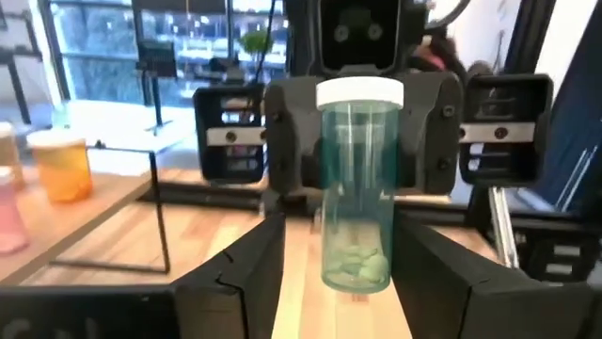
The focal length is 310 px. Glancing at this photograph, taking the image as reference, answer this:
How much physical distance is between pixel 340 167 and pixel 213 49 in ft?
13.694

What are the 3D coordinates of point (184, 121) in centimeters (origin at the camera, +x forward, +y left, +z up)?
(400.9, 157.3, 66.5)

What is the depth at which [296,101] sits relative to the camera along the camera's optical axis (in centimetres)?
14.0

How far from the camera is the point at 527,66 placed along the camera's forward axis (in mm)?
483

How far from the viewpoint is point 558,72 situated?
2801mm

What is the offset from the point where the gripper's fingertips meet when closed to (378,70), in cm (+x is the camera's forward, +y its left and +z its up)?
(6.6, -3.3, 7.8)

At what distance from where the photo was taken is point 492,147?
0.534ft

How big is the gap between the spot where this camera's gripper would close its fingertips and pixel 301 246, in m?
0.414

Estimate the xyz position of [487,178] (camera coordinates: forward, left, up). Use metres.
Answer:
(0.161, -0.097, -0.003)

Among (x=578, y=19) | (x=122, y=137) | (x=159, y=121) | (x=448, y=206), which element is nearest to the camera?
(x=448, y=206)

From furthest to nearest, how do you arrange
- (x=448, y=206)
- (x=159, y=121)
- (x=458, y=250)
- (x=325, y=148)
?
1. (x=159, y=121)
2. (x=448, y=206)
3. (x=325, y=148)
4. (x=458, y=250)

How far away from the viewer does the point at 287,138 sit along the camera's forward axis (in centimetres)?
15.2

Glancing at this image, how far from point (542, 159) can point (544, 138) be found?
0.011 meters

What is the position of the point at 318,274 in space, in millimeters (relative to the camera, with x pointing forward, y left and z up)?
(446, -21, -149)

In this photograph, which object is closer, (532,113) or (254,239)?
(254,239)

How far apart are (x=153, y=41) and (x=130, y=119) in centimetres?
99.2

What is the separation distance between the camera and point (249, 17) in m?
3.713

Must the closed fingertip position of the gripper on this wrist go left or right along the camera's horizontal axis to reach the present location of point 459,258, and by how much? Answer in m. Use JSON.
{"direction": "right", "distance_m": 0.025}

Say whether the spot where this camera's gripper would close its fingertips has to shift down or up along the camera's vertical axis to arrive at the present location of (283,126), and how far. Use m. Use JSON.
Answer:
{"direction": "up", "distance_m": 0.042}

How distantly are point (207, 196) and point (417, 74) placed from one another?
0.561 meters

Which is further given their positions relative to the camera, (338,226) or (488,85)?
(488,85)

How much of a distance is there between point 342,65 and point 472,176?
95 millimetres

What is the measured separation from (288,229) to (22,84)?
13.825ft

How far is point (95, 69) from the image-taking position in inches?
152.92

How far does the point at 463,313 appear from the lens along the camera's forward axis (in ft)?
0.199

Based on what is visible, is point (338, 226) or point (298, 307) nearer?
point (338, 226)

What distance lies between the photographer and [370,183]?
9.1 centimetres
